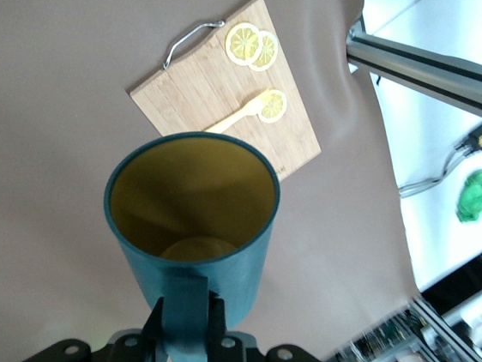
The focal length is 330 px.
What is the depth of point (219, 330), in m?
0.13
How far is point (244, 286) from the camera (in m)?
0.15
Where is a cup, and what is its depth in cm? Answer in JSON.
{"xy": [191, 200], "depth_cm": 19.5}
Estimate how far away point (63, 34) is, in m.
0.43
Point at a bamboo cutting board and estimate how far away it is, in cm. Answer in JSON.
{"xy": [202, 87], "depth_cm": 52.1}
